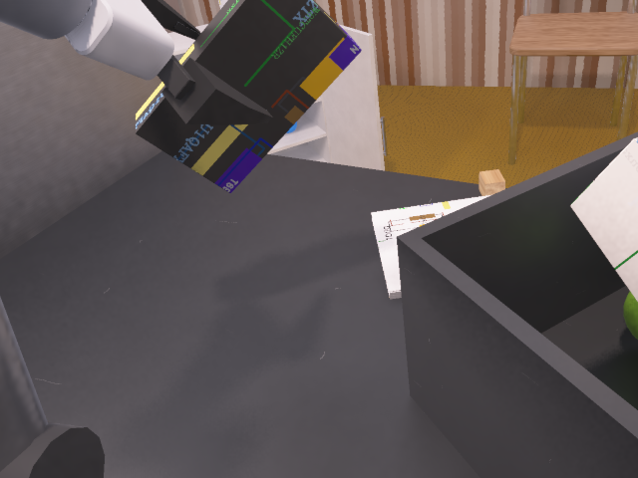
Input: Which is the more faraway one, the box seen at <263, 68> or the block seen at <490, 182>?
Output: The block.
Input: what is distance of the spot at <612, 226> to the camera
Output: Approximately 317 mm.
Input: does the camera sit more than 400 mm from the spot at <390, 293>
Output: Yes.
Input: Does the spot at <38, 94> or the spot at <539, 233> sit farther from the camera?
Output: The spot at <38, 94>.
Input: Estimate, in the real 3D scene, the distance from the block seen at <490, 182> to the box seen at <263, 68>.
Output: Approximately 366 mm.
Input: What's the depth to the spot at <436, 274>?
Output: Approximately 371 mm.
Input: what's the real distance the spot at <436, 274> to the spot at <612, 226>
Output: Approximately 109 mm.
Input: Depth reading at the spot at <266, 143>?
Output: Approximately 501 mm.
